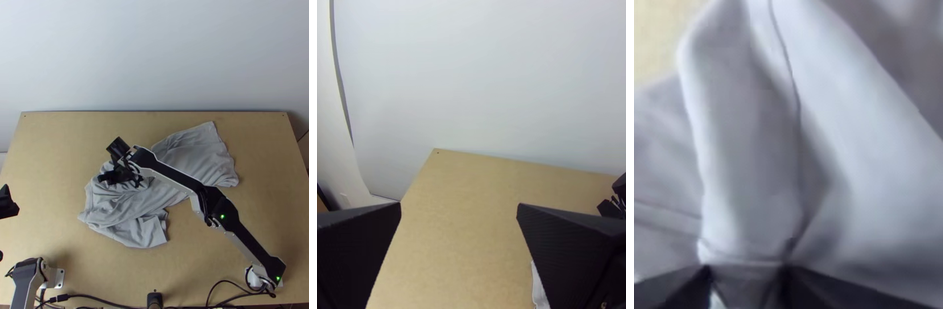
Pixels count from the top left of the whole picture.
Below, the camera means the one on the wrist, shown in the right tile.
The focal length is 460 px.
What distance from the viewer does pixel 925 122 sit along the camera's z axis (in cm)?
9.4

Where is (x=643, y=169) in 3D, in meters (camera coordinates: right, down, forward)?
(-0.042, 0.004, 0.126)

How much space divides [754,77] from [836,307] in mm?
60

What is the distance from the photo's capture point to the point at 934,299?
9.2cm

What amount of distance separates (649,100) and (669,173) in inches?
0.92

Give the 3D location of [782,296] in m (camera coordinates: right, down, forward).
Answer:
(-0.001, 0.034, 0.105)

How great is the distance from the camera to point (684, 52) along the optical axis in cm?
11.2

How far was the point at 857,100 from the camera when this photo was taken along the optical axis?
9.7cm

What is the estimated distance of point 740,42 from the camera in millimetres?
111

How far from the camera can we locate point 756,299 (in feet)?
0.343

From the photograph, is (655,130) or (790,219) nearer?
(790,219)

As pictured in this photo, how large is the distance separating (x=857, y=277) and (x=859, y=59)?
49 mm

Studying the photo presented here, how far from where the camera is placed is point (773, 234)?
10.5 centimetres

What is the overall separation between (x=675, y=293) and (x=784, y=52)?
0.060m

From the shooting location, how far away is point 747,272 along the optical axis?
10.4cm

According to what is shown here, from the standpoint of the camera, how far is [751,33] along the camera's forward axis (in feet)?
0.364

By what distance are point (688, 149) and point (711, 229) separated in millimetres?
28

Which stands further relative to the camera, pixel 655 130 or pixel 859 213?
pixel 655 130

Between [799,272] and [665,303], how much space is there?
3.5 centimetres

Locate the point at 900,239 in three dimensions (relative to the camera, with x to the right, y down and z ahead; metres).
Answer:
(0.024, 0.018, 0.095)
